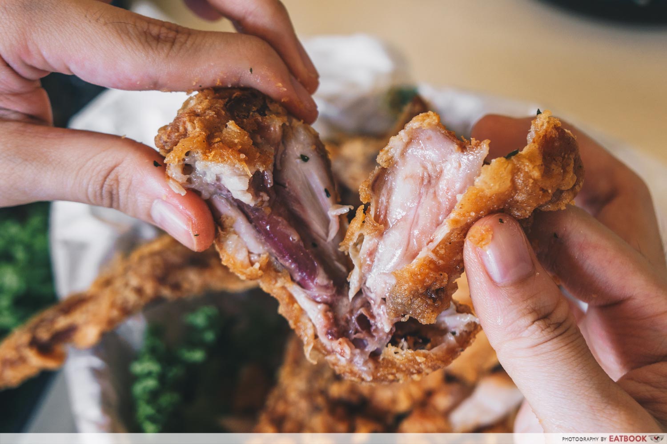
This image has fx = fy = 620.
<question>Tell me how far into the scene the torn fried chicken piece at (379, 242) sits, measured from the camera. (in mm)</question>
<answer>It's 137 mm away.</answer>
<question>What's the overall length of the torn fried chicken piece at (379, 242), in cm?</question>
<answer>I'd put the torn fried chicken piece at (379, 242) at 8.7 cm.</answer>
